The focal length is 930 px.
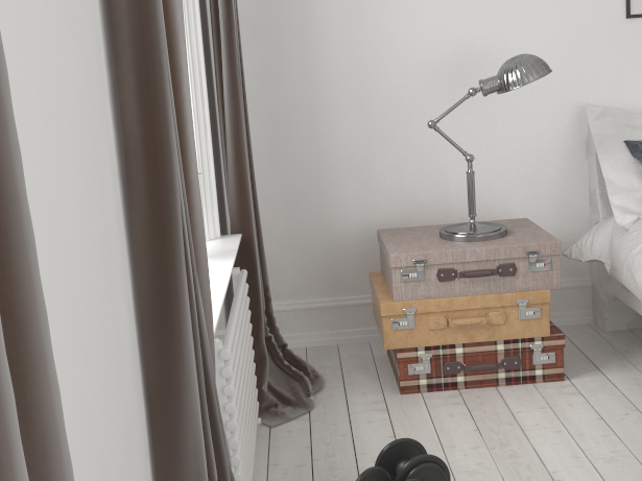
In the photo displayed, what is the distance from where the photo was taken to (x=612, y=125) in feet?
12.7

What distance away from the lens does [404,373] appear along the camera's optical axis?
3.55m

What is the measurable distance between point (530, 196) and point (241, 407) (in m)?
2.05

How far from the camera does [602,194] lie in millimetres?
4018

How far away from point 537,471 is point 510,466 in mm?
83

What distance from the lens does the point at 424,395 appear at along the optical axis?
354cm

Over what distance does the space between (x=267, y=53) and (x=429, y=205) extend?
3.22ft

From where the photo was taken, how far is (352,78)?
4022mm

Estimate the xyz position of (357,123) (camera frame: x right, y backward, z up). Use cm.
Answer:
(16, -406, 52)

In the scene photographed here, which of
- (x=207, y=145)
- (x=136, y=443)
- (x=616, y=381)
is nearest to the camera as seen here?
(x=136, y=443)

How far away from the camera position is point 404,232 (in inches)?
151

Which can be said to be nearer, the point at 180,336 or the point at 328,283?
the point at 180,336

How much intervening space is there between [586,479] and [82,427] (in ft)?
6.35

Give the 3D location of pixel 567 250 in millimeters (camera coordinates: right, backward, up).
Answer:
(1064, -3989, -44)

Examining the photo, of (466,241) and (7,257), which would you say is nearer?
(7,257)

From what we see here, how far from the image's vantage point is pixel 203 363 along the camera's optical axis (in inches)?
76.6

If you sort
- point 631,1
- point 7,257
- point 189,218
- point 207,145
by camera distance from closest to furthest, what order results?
1. point 7,257
2. point 189,218
3. point 207,145
4. point 631,1

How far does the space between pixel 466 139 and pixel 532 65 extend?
68 centimetres

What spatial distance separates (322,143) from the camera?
4.08 m

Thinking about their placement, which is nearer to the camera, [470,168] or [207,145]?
[207,145]

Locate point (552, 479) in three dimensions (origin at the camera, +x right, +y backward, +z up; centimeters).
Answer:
(70, -282, -72)

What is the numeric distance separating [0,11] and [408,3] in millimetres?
3123

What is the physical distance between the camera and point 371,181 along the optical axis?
4.11 meters
